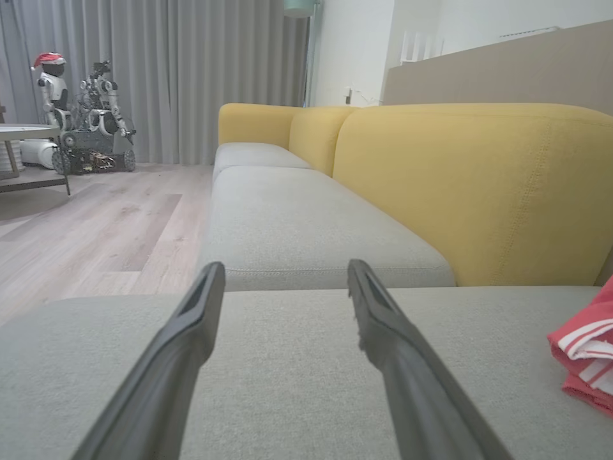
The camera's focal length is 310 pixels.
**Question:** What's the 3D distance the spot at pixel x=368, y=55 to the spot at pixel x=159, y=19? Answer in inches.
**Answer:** 93.0 inches

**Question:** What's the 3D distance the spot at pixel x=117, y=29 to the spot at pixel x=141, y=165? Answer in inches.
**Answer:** 52.6 inches

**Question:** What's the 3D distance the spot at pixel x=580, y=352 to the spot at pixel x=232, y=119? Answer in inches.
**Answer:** 112.2 inches

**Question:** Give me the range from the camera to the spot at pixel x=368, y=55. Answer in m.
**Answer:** 1.996 meters

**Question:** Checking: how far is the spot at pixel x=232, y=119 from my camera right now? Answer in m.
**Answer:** 2.760 meters

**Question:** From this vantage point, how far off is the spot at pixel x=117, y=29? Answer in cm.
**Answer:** 298.1 centimeters

